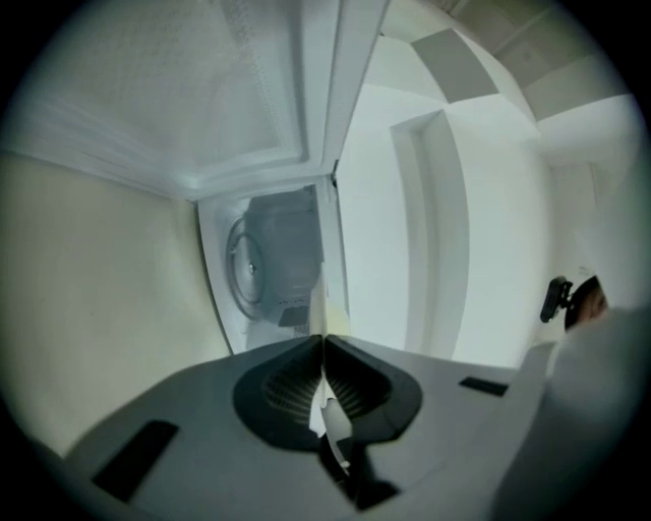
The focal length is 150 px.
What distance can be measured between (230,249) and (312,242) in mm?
253

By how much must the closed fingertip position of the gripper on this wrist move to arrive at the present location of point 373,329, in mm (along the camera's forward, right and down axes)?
(460, 186, 228)

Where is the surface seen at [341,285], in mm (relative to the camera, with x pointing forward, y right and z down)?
(243, 25, 42)

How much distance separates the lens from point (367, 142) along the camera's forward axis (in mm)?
474

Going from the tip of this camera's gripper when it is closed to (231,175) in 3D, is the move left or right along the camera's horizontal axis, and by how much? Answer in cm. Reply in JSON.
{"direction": "left", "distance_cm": 13.4}

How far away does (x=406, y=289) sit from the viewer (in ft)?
1.83

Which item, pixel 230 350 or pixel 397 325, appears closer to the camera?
pixel 230 350

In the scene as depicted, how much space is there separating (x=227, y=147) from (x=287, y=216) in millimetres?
327

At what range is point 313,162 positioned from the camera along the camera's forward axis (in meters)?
0.17

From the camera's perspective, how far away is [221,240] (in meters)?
0.24

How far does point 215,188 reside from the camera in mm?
190

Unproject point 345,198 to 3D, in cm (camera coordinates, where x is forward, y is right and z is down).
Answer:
(49.7, 6.7, -20.4)

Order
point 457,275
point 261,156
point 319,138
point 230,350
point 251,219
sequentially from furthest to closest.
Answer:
point 457,275 > point 251,219 > point 230,350 > point 261,156 > point 319,138

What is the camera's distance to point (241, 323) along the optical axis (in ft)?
0.90

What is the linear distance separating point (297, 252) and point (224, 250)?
24.4cm

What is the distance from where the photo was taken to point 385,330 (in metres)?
0.58

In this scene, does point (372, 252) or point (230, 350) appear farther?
point (372, 252)

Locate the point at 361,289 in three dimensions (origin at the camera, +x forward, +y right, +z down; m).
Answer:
(0.542, 0.131, 0.110)

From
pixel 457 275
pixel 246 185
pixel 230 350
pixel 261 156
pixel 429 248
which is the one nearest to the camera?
pixel 261 156

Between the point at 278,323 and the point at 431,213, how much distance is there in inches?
25.79

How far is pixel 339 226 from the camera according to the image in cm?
22.9

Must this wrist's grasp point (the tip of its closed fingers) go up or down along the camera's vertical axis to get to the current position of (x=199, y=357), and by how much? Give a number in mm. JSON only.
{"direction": "down", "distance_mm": 123}

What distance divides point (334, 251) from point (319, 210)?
0.220ft

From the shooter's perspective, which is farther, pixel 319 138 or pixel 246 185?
pixel 246 185

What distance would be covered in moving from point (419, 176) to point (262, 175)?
0.59 metres

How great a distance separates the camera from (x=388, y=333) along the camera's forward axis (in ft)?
1.90

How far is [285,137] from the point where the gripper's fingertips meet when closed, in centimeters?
18.5
